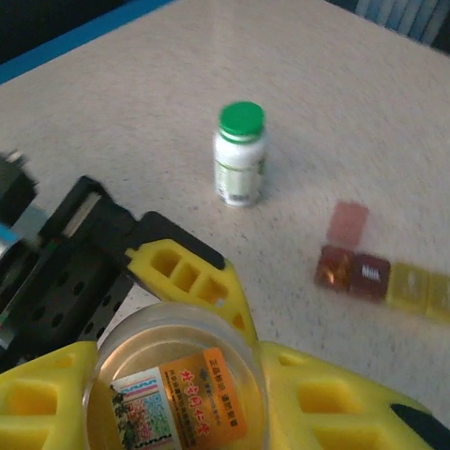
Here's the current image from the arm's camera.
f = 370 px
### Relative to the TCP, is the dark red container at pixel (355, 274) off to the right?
Yes

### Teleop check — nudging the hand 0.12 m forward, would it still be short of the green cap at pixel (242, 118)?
Yes

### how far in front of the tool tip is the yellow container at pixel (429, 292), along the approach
17.7 cm

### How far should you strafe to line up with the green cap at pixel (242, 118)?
Right by 5.7 cm

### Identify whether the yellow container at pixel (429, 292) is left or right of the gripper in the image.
Right

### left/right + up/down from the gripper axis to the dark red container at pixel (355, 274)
Right by 15.6 cm, then down by 10.3 cm

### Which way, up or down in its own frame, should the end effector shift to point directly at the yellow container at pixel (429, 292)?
Down

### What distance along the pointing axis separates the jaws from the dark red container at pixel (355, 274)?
19.8 cm

